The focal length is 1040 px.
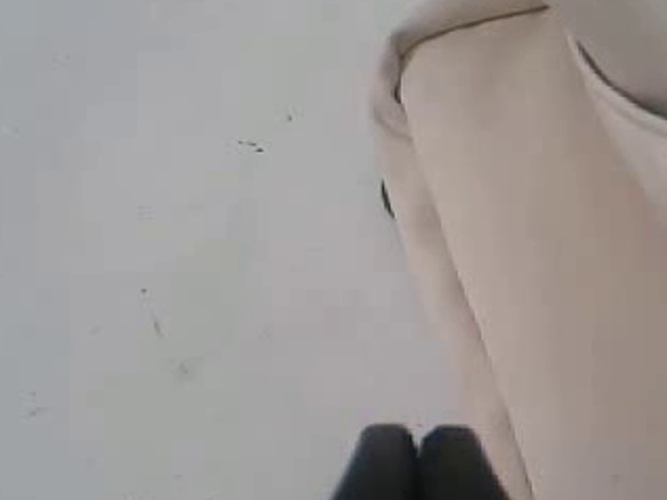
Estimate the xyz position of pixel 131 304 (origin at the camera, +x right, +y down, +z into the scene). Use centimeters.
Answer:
(-5.3, 1.4, 27.8)

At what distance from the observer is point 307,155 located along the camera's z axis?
0.313 meters

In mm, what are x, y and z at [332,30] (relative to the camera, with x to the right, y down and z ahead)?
(0, -75, 355)

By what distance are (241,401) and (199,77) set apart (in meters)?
0.128

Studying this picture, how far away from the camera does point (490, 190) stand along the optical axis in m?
0.272

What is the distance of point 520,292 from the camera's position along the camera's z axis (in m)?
0.256

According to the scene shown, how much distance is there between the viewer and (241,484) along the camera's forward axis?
0.241 meters

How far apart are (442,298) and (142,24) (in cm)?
16.0

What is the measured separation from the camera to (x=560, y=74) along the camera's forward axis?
0.924ft

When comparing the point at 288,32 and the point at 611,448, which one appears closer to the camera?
the point at 611,448

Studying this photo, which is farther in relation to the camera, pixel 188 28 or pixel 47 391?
pixel 188 28

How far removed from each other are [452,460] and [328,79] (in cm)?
24.6

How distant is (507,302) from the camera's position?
256 millimetres

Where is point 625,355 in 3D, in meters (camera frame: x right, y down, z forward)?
(0.068, 0.024, 0.238)

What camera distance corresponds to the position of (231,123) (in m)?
0.325

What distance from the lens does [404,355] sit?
0.261m

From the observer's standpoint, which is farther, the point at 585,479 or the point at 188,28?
the point at 188,28

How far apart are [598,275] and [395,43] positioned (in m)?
0.103

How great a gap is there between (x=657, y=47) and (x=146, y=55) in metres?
0.258

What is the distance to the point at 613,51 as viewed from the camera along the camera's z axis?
0.132m

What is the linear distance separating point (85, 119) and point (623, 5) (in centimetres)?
23.8
